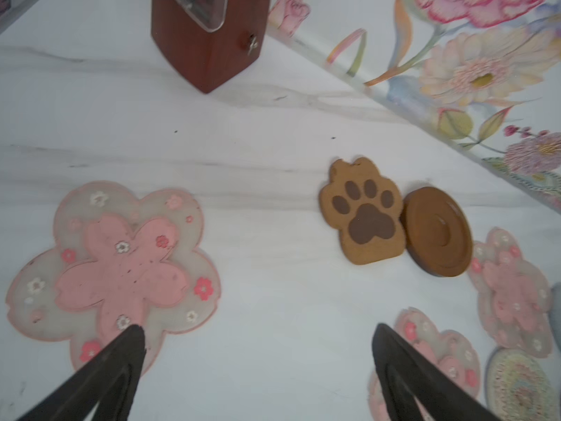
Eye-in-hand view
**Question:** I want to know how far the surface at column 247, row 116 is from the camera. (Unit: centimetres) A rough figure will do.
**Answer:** 27 cm

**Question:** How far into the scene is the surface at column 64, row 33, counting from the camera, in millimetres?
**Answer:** 218 mm

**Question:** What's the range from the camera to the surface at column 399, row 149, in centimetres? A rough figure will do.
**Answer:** 35 cm

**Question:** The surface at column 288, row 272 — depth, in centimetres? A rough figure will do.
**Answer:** 24 cm

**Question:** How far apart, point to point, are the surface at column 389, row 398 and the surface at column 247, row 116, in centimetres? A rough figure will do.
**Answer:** 26 cm

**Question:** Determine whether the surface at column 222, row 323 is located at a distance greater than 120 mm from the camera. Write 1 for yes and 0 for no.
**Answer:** 1

